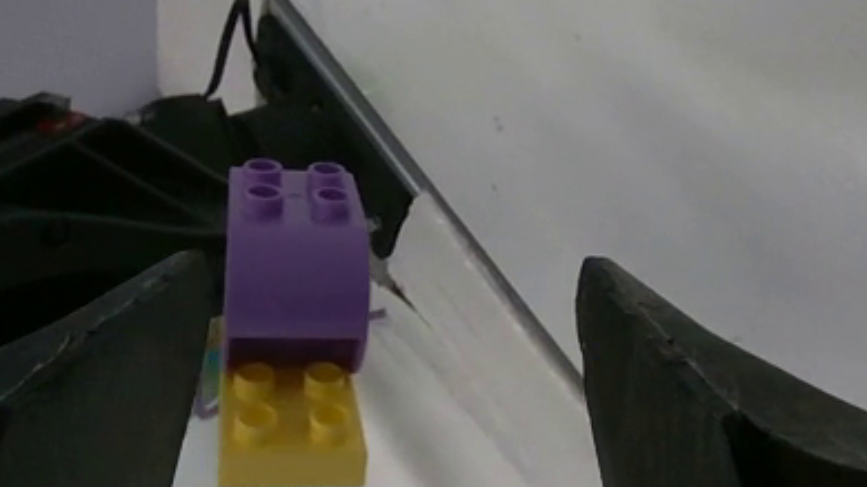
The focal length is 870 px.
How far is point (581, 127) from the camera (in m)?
0.410
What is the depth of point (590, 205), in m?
0.421
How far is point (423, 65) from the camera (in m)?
0.508
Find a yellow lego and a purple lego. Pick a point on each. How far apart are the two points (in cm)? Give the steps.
Yellow lego: pixel (294, 436), depth ~ 18.3 cm
Purple lego: pixel (299, 236), depth ~ 19.4 cm
Gap across the image ~ 4.1 cm
Depth gap = 19.4 - 18.3 = 1.1 cm
Straight-line distance = sqrt(gap across the image**2 + depth gap**2) = sqrt(4.1**2 + 1.1**2) = 4.2 cm
